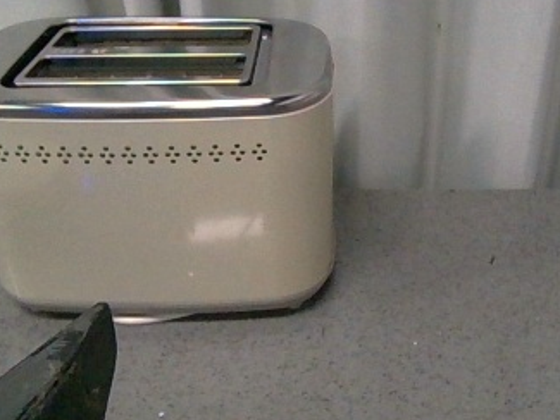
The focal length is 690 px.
(1) Give the depth of the surface at (352,30) relative to the camera.
[a] 280 millimetres
[b] 599 millimetres
Solution: [b]
(2) Seen from the camera, which is farther off, the surface at (460,384) or the surface at (519,241)?
[a] the surface at (460,384)
[b] the surface at (519,241)
Solution: [b]
(3) Judging from the image, how far is the surface at (519,241) from the surface at (460,384)?
[a] 376 millimetres
[b] 86 millimetres
[c] 180 millimetres
[d] 41 millimetres
Solution: [c]
